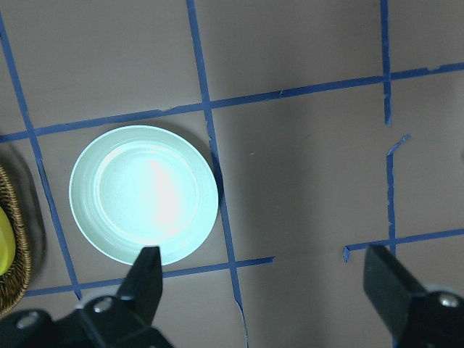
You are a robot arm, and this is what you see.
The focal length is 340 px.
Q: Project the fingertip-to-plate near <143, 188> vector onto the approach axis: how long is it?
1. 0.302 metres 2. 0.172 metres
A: 1. 0.302 metres
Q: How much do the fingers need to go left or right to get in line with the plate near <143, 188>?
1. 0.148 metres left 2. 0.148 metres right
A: 1. 0.148 metres left
